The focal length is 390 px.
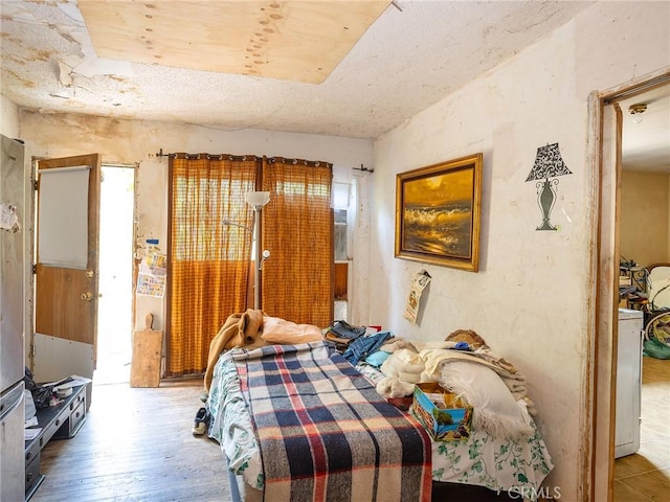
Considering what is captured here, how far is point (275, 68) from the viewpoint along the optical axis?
2.38 meters

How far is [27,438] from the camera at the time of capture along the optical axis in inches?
86.7

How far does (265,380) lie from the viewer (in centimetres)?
229

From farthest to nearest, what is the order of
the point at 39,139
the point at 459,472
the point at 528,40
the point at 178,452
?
the point at 39,139 → the point at 178,452 → the point at 528,40 → the point at 459,472

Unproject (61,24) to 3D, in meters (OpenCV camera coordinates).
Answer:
(-1.44, -1.19, 2.05)

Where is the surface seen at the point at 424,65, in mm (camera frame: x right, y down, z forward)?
(568, -1179, 2480)

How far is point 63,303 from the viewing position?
3.36 m

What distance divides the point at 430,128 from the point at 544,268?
165cm

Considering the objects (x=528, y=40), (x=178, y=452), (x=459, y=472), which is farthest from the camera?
(x=178, y=452)

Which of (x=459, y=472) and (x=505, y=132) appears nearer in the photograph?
(x=459, y=472)

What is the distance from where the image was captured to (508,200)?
2.38 metres

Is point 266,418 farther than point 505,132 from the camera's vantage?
No

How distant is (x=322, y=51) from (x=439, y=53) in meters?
0.71

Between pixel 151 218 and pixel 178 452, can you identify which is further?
pixel 151 218

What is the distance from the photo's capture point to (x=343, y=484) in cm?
157

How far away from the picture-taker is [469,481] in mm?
1724

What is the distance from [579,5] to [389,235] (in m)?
2.44

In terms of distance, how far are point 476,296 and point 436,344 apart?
1.79 feet

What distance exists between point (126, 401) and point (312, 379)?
1997 mm

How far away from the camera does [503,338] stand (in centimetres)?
241

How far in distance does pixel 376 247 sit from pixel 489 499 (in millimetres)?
2803

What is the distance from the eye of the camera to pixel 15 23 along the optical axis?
2.05m

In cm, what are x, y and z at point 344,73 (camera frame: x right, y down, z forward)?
(7, -119, 262)
